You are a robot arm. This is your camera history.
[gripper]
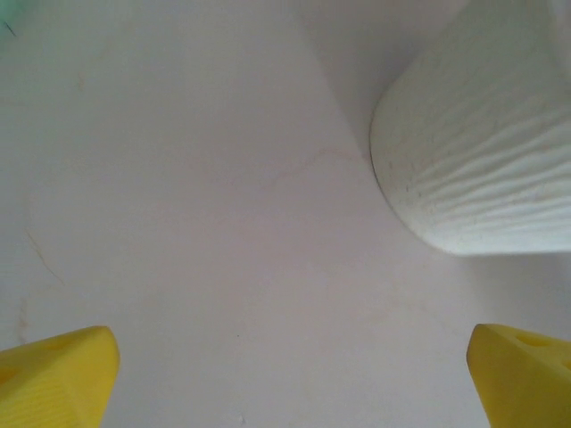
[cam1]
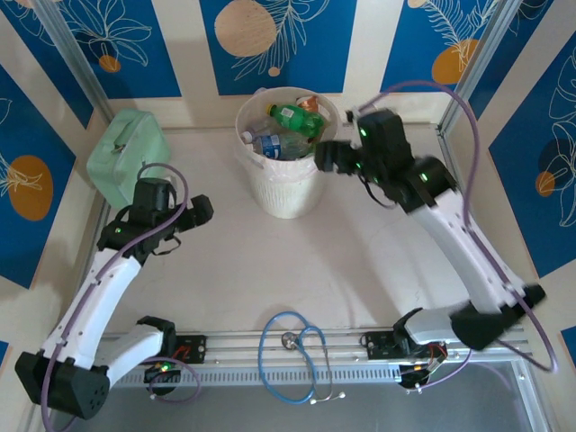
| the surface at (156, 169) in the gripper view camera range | 29.1 centimetres |
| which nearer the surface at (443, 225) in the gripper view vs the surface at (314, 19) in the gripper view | the surface at (443, 225) in the gripper view |
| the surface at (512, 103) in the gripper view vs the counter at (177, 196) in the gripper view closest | the surface at (512, 103) in the gripper view |
